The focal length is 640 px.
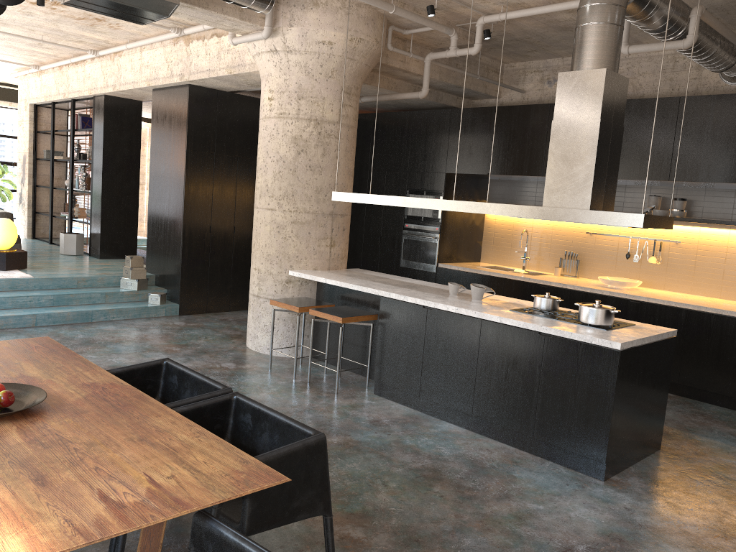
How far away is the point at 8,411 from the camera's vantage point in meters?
2.62

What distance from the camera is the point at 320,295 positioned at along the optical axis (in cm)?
675

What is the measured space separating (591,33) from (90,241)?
8.55 m

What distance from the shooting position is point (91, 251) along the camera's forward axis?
34.0 ft

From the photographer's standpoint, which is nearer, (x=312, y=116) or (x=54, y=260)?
(x=312, y=116)

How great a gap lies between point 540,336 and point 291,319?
302cm

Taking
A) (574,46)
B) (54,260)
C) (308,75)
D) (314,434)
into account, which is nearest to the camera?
(314,434)

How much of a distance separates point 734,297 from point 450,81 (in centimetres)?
425

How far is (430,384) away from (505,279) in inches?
120

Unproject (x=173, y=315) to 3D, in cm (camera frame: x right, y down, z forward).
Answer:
(-258, 52, 845)

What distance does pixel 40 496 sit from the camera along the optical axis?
1.97 meters

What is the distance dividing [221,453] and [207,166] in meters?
6.66

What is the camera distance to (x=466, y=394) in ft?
16.5

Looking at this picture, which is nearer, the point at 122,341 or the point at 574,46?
the point at 574,46

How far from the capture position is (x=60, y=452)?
229cm

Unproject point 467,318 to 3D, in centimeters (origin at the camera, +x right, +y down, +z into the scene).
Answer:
(78, 33, 499)

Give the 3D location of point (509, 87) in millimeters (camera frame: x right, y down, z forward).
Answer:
(1898, -2522, 8520)

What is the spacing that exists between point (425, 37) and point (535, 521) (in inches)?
222

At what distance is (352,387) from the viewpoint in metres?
5.91

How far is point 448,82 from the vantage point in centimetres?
825

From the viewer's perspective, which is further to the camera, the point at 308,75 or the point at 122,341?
the point at 122,341

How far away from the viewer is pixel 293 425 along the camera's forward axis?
283cm

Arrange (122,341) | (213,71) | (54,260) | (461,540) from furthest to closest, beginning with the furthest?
(54,260), (213,71), (122,341), (461,540)
